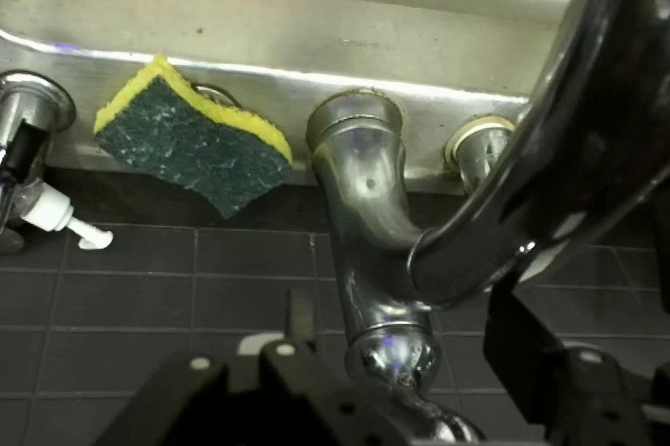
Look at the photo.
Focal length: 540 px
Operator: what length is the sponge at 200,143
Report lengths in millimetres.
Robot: around 108 mm
